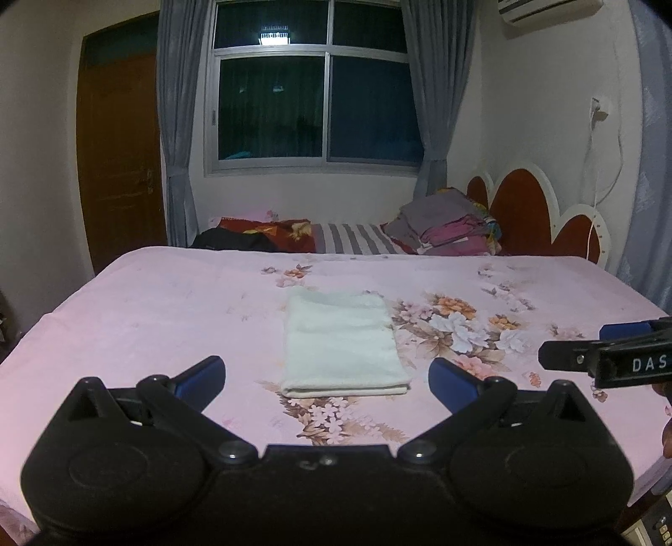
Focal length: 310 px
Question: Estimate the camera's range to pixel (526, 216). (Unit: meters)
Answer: 1.536 m

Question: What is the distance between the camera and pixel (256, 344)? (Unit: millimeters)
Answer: 512 mm

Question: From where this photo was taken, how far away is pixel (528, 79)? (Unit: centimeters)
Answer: 134.8 cm

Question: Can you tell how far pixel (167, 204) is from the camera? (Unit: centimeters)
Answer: 197.6 cm

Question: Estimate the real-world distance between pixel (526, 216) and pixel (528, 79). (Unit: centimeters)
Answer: 93.7 cm

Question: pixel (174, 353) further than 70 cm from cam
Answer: no

